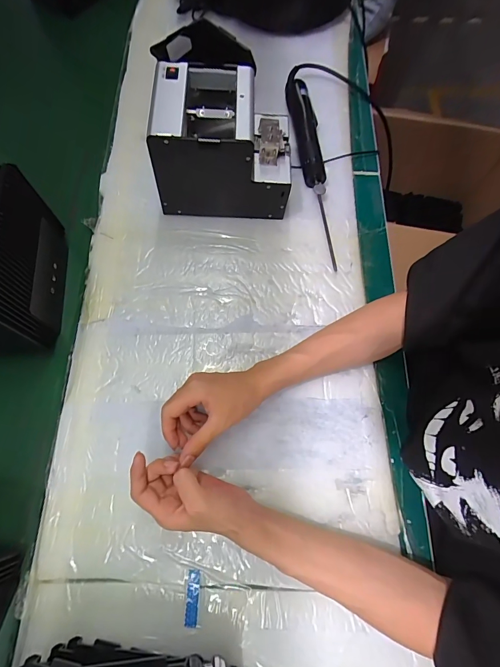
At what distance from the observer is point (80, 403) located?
16.84 inches

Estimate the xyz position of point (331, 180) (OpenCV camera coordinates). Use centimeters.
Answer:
(12.9, -24.4, 56.6)

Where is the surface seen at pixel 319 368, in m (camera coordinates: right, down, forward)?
(0.083, 0.042, 0.429)

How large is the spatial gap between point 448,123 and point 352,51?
520mm

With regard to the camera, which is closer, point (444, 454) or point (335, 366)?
point (444, 454)

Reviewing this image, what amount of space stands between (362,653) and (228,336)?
1.198ft

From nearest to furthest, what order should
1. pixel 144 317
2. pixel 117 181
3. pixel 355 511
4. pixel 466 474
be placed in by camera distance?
1. pixel 466 474
2. pixel 355 511
3. pixel 144 317
4. pixel 117 181

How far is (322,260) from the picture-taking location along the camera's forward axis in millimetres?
522

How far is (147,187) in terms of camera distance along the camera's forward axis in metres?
0.532

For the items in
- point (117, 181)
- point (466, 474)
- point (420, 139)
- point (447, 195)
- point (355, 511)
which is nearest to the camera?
point (466, 474)

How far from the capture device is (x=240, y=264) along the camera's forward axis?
51.1 centimetres

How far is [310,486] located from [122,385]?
0.257 meters

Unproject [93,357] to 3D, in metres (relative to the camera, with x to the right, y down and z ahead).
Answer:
(-0.199, 0.031, 0.452)

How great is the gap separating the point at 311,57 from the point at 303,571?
87.3 cm

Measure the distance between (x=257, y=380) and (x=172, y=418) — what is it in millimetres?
101

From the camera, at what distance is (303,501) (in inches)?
16.19

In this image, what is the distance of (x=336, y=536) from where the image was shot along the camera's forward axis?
37.9 cm

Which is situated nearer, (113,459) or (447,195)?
(113,459)

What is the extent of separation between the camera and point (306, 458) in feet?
1.404

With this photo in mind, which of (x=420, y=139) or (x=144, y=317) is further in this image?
(x=420, y=139)

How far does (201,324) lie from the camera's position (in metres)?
0.478

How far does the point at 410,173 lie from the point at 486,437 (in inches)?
45.34

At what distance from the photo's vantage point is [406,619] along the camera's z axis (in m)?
0.334
